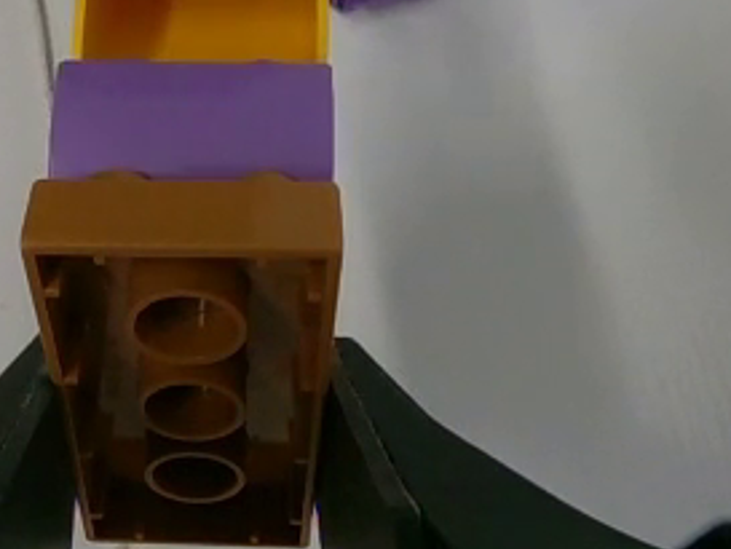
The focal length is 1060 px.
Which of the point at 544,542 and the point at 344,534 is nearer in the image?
the point at 544,542

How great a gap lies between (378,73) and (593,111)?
6.7 cm

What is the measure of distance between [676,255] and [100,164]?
205 millimetres

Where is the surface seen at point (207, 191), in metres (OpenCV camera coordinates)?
(-0.016, -0.008, 0.106)

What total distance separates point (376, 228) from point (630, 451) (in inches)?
3.75

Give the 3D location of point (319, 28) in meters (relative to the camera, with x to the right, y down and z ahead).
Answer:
(-0.006, -0.031, 0.133)

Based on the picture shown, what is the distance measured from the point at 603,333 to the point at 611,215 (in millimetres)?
32

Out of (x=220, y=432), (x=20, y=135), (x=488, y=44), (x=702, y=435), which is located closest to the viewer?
(x=220, y=432)

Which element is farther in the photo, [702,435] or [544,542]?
[702,435]

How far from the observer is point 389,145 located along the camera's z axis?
12.81 inches

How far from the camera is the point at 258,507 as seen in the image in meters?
0.143

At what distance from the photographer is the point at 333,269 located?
106 millimetres

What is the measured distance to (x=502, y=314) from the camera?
0.304 m

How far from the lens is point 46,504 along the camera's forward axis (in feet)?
0.366

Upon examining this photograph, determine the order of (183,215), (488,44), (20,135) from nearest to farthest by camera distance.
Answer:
1. (183,215)
2. (488,44)
3. (20,135)

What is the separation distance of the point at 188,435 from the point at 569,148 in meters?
0.199

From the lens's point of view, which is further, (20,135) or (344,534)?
(20,135)

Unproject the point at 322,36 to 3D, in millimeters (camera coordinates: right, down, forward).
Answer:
(-6, -30, 133)

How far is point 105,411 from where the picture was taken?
128mm

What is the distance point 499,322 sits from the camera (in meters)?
0.304

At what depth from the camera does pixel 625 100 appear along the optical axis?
0.297 metres

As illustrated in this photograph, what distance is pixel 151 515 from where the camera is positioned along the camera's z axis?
0.467 ft

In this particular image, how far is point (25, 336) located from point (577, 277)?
198 millimetres
